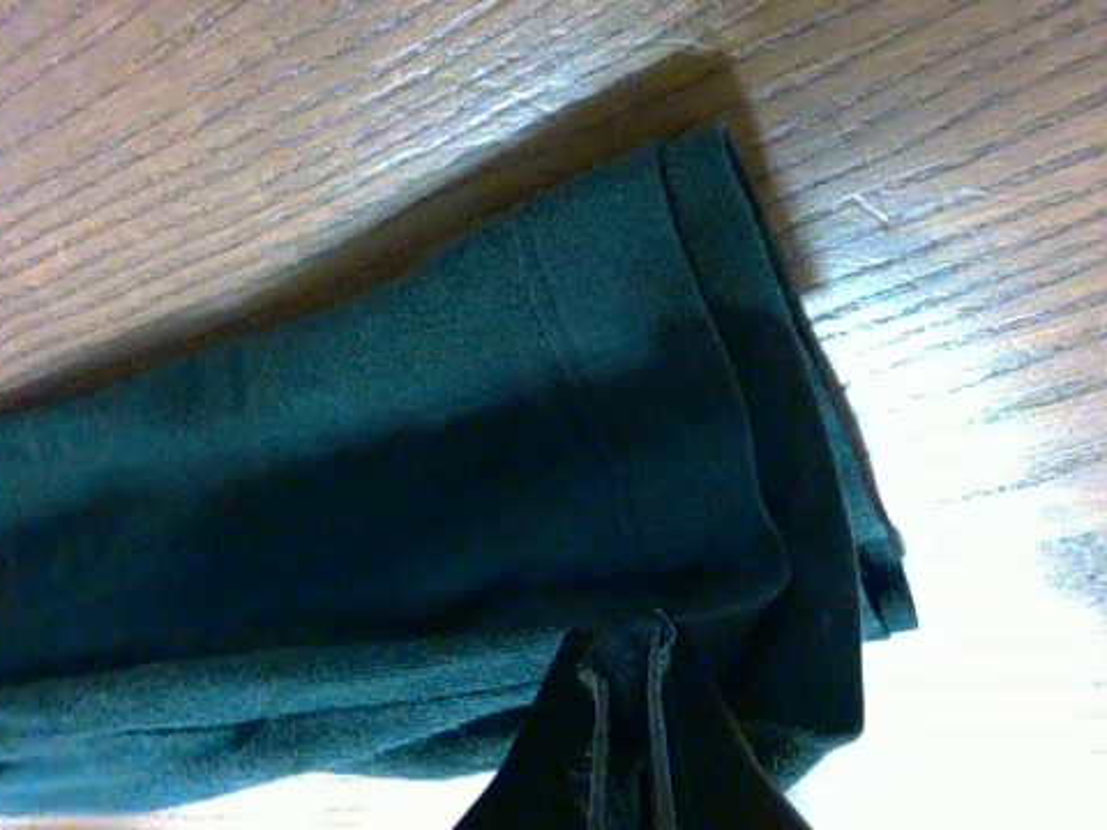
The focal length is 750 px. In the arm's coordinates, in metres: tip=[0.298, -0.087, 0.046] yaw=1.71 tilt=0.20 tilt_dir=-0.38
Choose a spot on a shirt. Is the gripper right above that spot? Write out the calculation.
Shirt: at (582, 439)
Going straight down, the gripper lands at: (651, 449)
Gap right in the picture ≈ -0.012 m
Gap up in the picture ≈ 0.000 m
Picture right, in the arm's axes = (cos(yaw), sin(yaw)) = (cos(1.71), sin(1.71)) = (-0.139, 0.990)
Picture up, in the arm's axes = (-sin(yaw), cos(yaw)) = (-0.990, -0.139)
Move = gap right × picture right + gap up × picture up = -0.012 × (-0.139, 0.990) + 0.000 × (-0.990, -0.139) = (0.002, -0.012) m
Goal = tip + move = (0.298, -0.087) + (0.002, -0.012) = (0.300, -0.099) m
Distance to move = √(0.002² + (-0.012)²) = 0.012 m
Lined up (within 0.02 m)? 0.012 < 0.02, so yes
